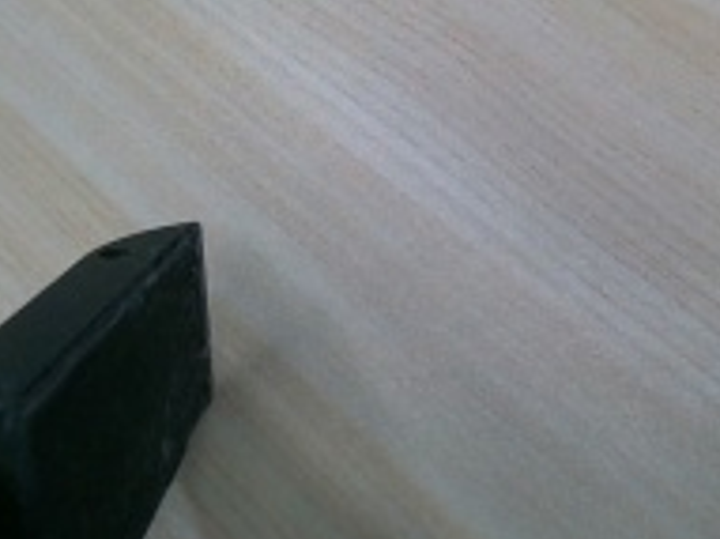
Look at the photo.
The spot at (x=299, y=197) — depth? Approximately 0.117 metres.
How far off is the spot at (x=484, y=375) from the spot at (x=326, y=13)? The distance is about 0.064 metres.
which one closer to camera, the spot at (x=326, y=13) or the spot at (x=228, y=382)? That's the spot at (x=228, y=382).
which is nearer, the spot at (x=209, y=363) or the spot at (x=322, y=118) The spot at (x=209, y=363) is closer.
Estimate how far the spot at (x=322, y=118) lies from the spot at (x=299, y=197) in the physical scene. Roughly 0.014 metres in a straight line.
